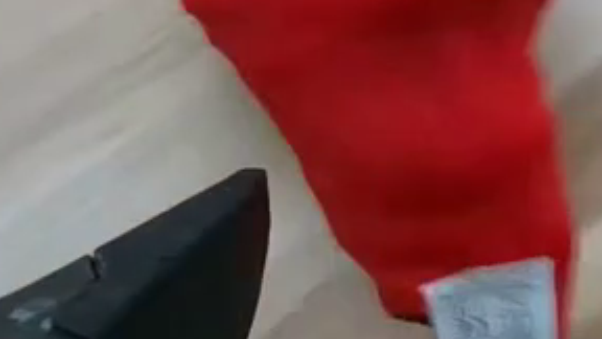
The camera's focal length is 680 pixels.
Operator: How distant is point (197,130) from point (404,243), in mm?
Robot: About 78 mm.
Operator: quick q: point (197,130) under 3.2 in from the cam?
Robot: No.
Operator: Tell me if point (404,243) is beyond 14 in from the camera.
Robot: No.
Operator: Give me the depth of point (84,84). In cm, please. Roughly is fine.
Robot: The camera is 20 cm from point (84,84).
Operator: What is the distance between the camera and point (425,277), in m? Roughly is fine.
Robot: Approximately 0.16 m.
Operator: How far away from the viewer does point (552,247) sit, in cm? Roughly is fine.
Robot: The depth is 14 cm.
